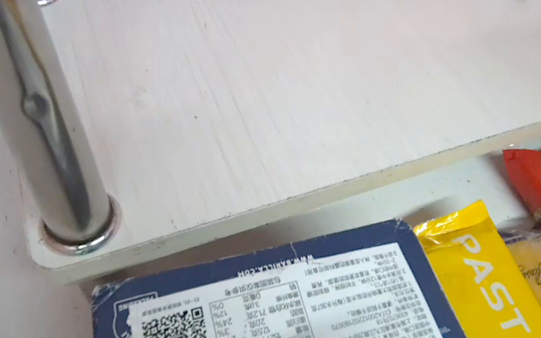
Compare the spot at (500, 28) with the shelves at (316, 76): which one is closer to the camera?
The shelves at (316, 76).
